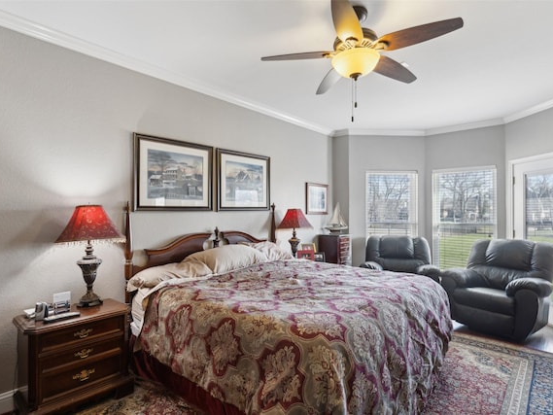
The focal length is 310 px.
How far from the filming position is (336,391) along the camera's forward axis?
1472 millimetres

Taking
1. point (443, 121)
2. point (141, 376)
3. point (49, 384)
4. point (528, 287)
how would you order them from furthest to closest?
point (443, 121), point (528, 287), point (141, 376), point (49, 384)

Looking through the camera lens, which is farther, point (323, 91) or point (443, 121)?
point (443, 121)

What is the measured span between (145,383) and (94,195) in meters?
1.67

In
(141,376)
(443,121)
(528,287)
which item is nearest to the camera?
(141,376)

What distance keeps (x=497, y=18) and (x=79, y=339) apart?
12.6 feet

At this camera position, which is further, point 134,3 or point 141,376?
point 141,376

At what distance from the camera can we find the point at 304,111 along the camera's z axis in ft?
15.0

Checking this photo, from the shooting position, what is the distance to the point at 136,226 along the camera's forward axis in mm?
3012

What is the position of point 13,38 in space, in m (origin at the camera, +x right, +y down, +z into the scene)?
(-1.98, -1.27, 2.35)

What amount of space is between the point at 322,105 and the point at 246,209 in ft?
5.79

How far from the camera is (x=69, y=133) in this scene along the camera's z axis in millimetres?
2619

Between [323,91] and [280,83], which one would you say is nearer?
[323,91]

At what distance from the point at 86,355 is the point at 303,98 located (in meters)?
3.49

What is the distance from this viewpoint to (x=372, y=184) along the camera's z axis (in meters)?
5.71

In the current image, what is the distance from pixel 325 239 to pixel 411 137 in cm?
249

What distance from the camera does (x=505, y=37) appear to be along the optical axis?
2.60 meters

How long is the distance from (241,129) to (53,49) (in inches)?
81.2

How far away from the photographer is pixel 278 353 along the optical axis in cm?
164

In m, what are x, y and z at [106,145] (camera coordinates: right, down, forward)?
(-1.55, -0.57, 2.84)

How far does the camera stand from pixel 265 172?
14.4 feet

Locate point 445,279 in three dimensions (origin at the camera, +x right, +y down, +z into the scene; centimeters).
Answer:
(211, 90, 392)

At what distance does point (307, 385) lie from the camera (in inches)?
58.9
